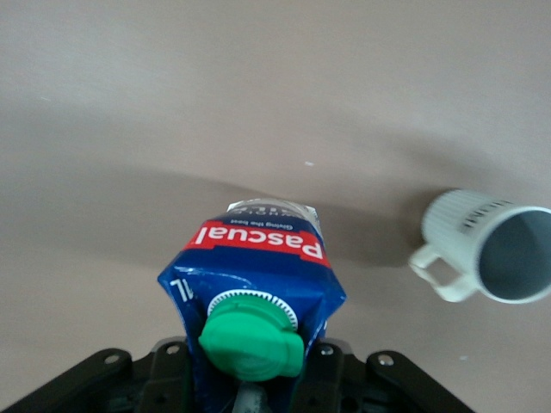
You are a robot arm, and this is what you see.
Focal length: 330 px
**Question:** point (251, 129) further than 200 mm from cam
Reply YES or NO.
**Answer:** YES

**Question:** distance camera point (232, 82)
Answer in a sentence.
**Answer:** The z-distance from the camera to point (232, 82) is 315 mm.

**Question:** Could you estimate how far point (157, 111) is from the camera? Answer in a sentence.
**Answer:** The camera is separated from point (157, 111) by 318 mm.

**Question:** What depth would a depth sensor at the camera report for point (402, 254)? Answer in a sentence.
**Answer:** The estimated depth of point (402, 254) from the camera is 360 mm.

